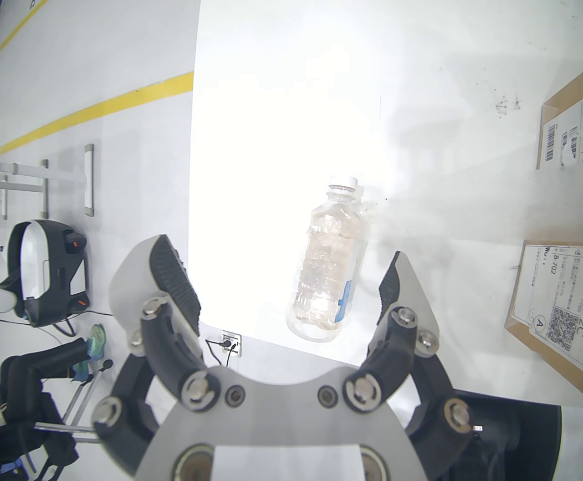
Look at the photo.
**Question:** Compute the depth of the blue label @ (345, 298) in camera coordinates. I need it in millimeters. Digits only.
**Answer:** 240

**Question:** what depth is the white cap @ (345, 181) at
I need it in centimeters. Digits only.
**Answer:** 26.3

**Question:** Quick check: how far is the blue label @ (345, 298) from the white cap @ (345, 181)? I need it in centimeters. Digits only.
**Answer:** 13.7

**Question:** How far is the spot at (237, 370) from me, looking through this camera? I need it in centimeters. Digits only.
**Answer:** 107.7

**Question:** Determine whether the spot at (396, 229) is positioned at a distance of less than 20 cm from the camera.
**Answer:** No

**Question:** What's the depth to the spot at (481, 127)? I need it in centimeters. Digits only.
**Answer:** 21.3

